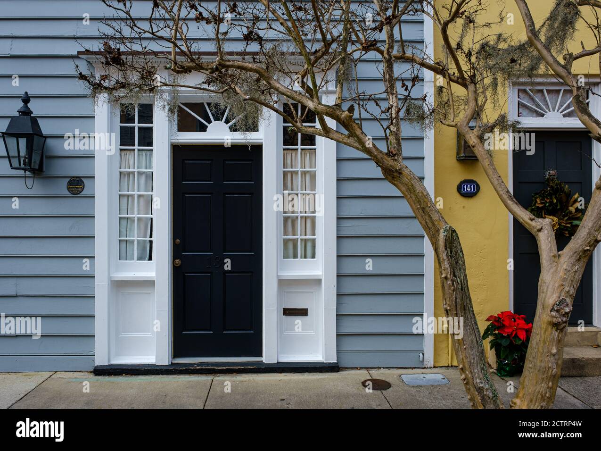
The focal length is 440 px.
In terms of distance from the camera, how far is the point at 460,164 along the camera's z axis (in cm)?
521

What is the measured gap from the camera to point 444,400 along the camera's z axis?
4.33 meters

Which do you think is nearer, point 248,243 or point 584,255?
point 584,255

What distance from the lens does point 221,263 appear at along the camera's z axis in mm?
5192

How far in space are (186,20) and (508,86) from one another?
3.86 m

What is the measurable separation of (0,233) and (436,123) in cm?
516

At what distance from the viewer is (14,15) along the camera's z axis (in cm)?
502

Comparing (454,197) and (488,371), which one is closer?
(488,371)

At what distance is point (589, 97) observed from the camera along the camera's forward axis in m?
5.33

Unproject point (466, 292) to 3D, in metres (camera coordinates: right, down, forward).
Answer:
(1.07, 0.43, 2.83)

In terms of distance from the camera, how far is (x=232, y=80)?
11.3ft

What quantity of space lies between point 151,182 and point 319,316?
8.37 ft

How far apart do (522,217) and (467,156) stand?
236 centimetres

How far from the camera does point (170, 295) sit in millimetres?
5072

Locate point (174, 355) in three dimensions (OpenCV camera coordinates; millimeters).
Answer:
(-1488, 1535, 5158)

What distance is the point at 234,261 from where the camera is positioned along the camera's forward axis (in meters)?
5.21

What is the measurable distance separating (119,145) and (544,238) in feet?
14.7

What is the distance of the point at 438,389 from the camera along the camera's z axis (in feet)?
15.0

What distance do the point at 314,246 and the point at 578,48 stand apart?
13.0ft

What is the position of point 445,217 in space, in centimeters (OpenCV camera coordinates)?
(171, -10, 517)

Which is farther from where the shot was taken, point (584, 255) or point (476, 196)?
point (476, 196)
